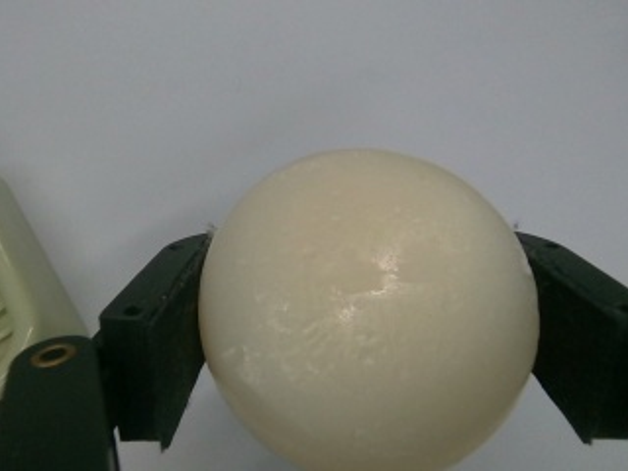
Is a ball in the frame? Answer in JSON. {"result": true}
